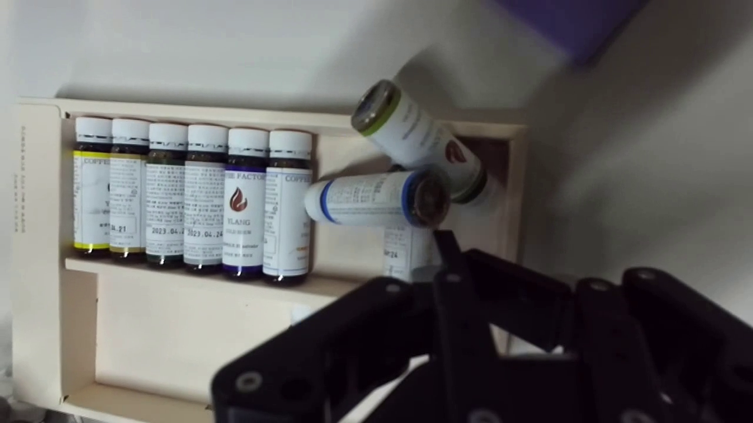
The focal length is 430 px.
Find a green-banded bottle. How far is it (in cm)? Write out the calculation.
Location: (423, 138)
Edge pixels: (403, 167), (439, 123)
Apparent size = sqrt((439 - 403)^2 + (167 - 123)^2) = 57 px
Physical size: about 2.2 cm
Depth = focal length * physical size / apparent size = 430 * 2.2 / 57 = 16.6 cm
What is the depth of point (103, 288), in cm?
26.7
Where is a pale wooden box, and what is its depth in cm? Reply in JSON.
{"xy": [41, 253], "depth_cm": 24.4}
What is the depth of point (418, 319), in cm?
12.2
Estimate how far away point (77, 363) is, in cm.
26.2
